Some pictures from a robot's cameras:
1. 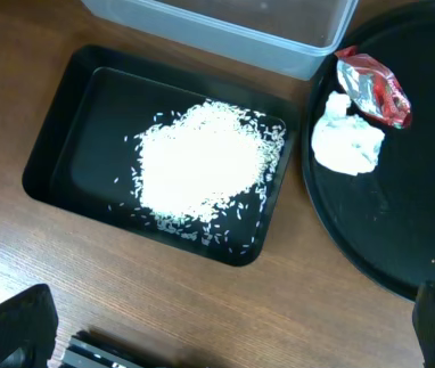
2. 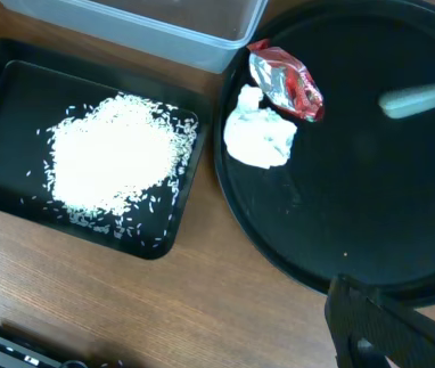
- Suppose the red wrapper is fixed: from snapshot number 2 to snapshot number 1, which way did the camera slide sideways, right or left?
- Left
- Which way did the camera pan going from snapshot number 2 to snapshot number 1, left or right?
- Left
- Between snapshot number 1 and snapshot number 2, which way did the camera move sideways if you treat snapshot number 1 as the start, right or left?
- Right
